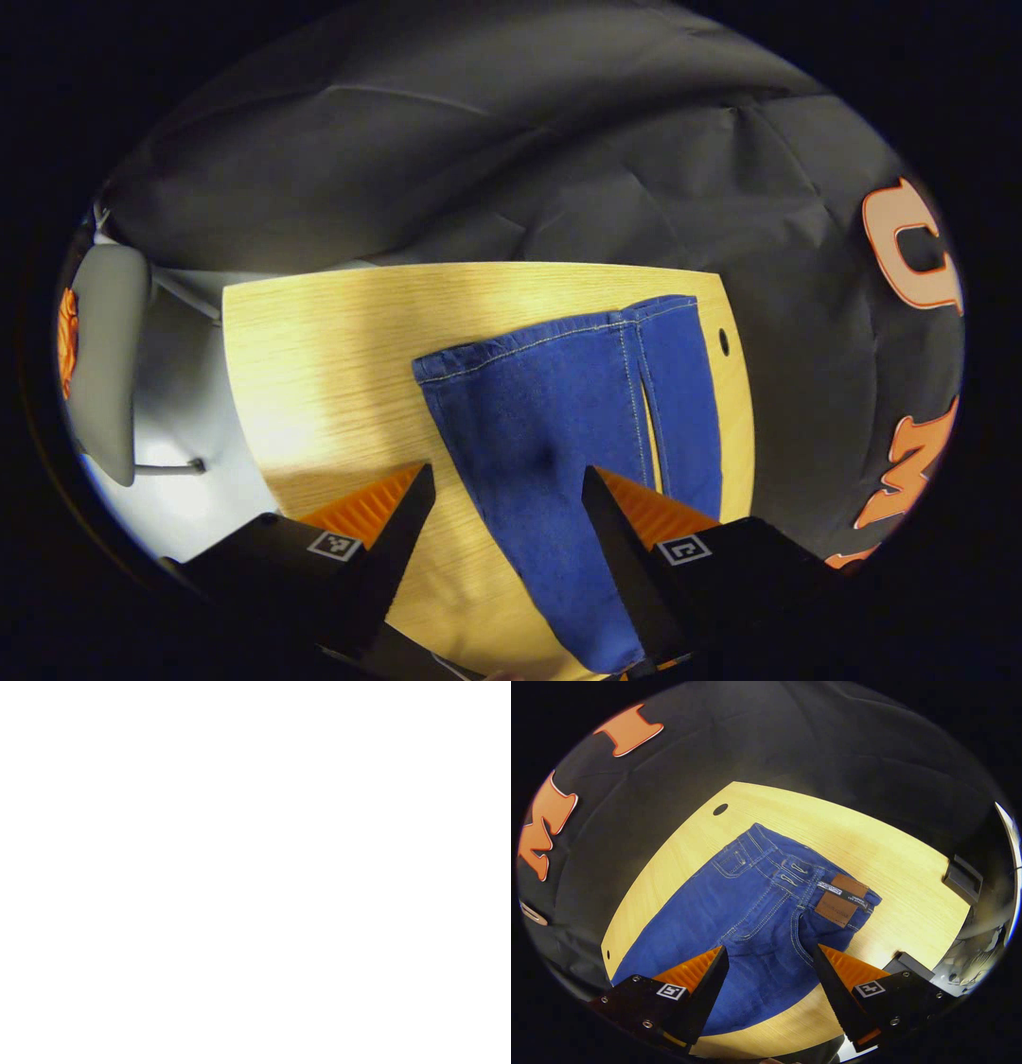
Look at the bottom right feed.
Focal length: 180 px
[request] At what distance from the camera does the jeans near (755, 915) appear? Give it in centimeters. Format: JSON
[reply] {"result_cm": 23.1}
[request] Depth of the point at (691, 955) from the viewer? Give it in centimeters. Format: JSON
[reply] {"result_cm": 24.6}
[request] how far is it the point at (730, 983) to the jeans near (755, 915)
Give it in centimeters. Format: JSON
[reply] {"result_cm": 12.4}
[request] Does the point at (734, 865) sit beyond the 70 cm mark from the camera? Format: JSON
[reply] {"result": false}
